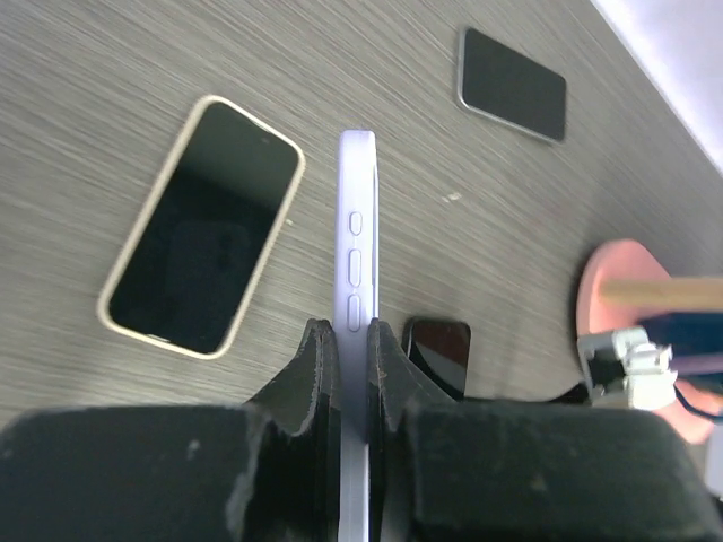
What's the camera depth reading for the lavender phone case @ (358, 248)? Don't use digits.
one hundred thirty-six millimetres
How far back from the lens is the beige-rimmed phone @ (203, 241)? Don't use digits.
two hundred sixty-one millimetres
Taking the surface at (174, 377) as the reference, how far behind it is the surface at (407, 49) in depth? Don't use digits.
one hundred four millimetres
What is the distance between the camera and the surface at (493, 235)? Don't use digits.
four hundred twenty-one millimetres
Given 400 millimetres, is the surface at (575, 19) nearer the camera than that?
no
